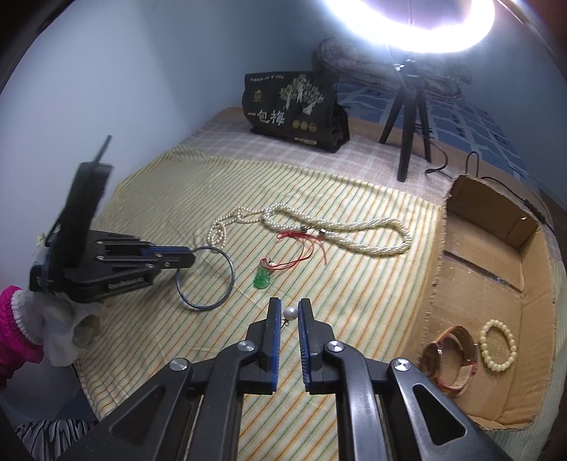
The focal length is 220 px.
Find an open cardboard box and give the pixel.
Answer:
(488, 248)

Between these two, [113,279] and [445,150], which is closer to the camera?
[113,279]

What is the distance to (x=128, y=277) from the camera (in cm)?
13.9

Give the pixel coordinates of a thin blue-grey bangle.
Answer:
(198, 306)

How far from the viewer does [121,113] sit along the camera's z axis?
0.326 metres

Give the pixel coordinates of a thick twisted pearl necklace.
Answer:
[354, 231]

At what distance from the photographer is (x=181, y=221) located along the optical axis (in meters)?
0.301

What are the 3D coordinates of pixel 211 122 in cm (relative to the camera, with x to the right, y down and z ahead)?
(-22.4, -37.3, 55.2)

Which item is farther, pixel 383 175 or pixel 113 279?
pixel 383 175

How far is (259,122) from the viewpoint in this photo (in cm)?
42.0

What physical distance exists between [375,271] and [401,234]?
6.6cm

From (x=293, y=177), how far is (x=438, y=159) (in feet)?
0.987

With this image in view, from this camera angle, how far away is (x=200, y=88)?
473mm

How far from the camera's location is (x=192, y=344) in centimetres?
19.2

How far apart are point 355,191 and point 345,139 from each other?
15.9cm

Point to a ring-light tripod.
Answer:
(407, 117)

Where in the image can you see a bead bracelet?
(498, 346)

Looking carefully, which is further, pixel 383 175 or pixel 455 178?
pixel 383 175

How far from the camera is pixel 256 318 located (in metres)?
0.201

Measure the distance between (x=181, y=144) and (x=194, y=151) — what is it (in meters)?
0.116

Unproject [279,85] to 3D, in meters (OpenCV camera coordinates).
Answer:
(-0.013, -0.315, 0.341)

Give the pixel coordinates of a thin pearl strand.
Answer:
(220, 231)

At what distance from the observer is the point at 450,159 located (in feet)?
1.083
